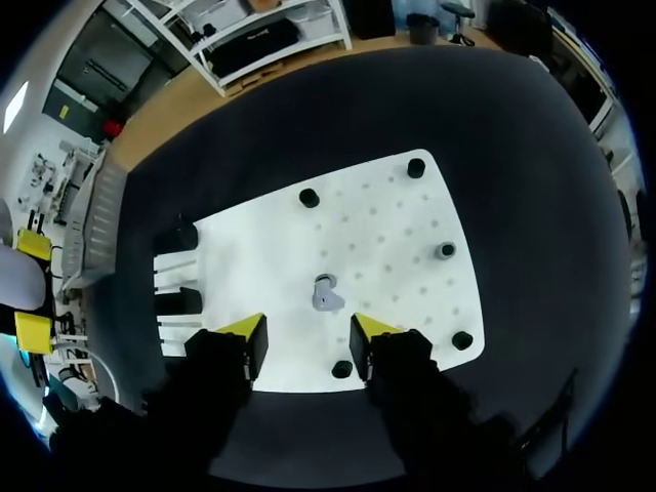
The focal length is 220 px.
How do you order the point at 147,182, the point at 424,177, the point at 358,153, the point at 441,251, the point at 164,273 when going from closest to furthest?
the point at 441,251 < the point at 424,177 < the point at 358,153 < the point at 164,273 < the point at 147,182

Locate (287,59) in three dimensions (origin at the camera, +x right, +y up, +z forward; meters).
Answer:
(-0.238, 1.518, 1.367)

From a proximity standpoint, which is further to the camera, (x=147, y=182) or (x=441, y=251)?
(x=147, y=182)

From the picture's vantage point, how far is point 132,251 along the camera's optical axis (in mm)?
238

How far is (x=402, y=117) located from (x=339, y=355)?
19.9cm

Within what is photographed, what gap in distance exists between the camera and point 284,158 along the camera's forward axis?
185 mm

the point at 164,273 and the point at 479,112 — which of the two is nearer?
the point at 479,112

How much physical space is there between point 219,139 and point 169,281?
172mm

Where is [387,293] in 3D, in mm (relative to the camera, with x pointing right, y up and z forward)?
(46, -35, 130)

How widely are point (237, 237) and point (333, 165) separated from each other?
9.9 centimetres

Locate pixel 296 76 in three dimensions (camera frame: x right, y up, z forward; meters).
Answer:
(-0.023, 0.203, 0.215)

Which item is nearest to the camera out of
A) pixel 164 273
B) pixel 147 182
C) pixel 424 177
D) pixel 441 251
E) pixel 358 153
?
pixel 441 251

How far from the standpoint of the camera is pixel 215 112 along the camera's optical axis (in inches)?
9.71

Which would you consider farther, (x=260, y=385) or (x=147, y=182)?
(x=147, y=182)

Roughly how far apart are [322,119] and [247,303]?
17.6 cm

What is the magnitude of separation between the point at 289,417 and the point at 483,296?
0.572 feet

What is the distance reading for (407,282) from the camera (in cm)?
12.8

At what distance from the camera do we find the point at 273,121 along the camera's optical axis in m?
0.203

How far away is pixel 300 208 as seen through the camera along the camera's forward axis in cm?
16.1

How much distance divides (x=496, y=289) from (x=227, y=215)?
226 millimetres

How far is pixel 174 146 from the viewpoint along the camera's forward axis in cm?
26.1

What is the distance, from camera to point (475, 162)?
13.4 centimetres

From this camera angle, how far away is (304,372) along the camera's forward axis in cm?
13.3
